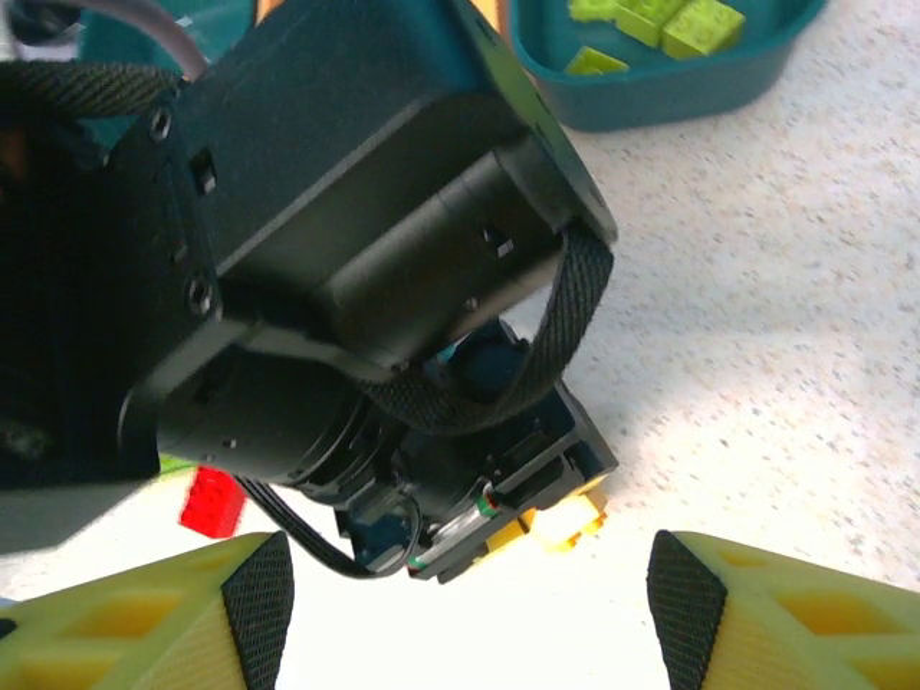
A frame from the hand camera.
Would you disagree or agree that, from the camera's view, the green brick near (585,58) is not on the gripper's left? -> agree
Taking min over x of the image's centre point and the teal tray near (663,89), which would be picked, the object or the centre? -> the centre
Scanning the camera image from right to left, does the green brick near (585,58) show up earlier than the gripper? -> yes
